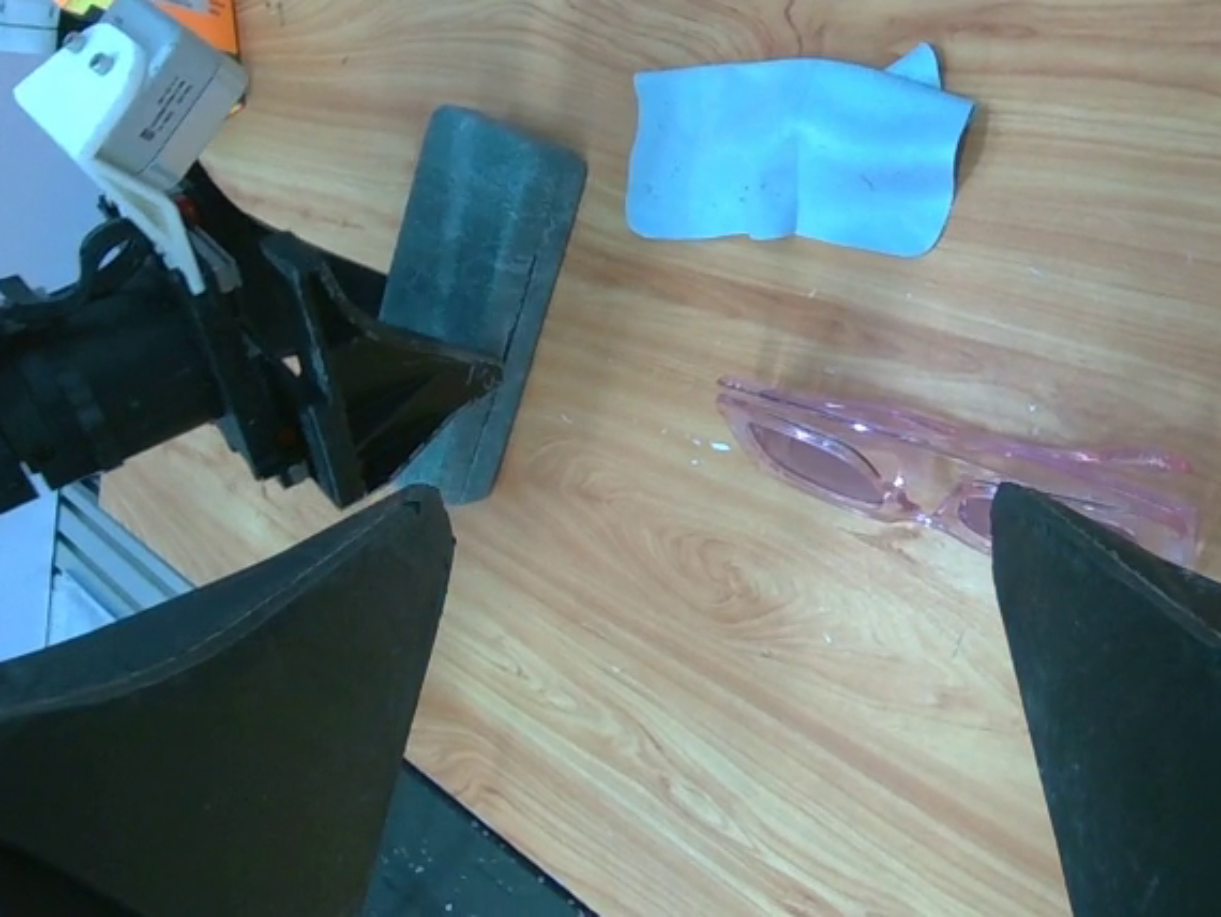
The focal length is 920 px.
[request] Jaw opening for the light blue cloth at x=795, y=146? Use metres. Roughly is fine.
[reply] Approximately 0.06 m.
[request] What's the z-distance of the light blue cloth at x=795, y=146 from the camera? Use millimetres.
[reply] The light blue cloth at x=795, y=146 sits about 303 mm away.
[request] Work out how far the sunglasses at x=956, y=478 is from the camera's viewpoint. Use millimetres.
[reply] Estimated at 281 mm.
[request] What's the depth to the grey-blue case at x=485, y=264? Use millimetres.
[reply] It's 361 mm away.
